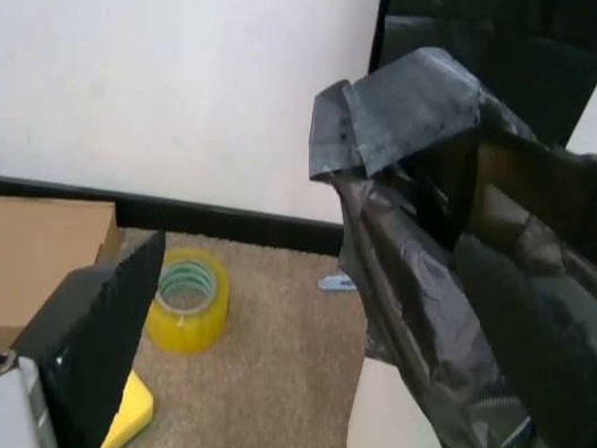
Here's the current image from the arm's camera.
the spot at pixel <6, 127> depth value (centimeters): 54
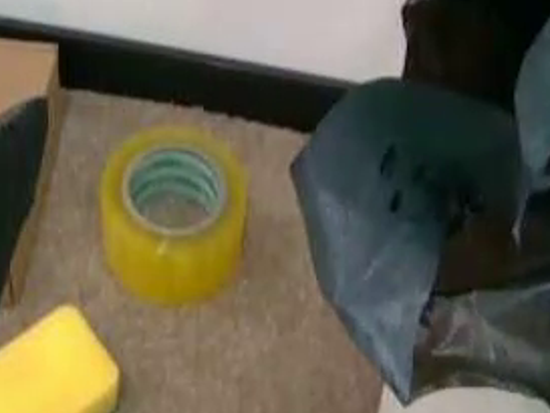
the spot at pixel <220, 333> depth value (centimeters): 52
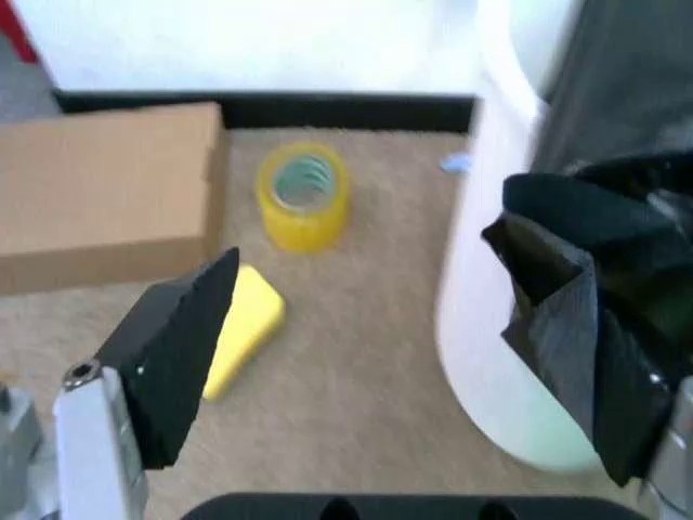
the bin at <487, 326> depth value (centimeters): 29
